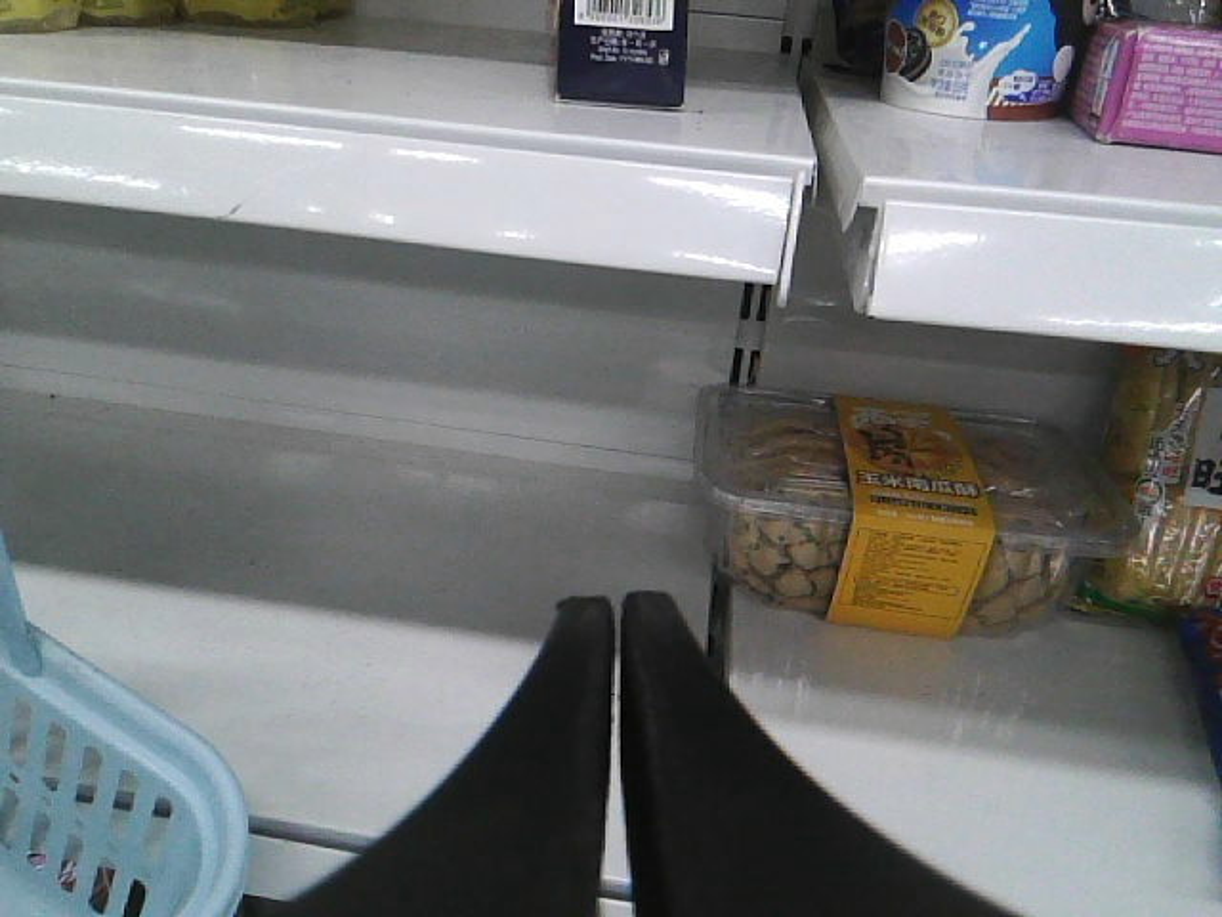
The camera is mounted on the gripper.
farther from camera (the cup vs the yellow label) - The yellow label.
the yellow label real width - 74 millimeters.
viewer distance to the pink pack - 300 millimeters.
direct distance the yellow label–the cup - 243 millimeters.
